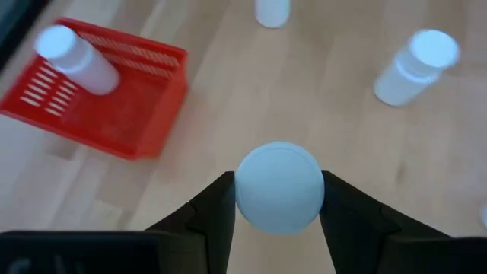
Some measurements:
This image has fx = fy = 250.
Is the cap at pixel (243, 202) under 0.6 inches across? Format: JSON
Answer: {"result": false}
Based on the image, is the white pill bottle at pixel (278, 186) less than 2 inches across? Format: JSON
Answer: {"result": true}
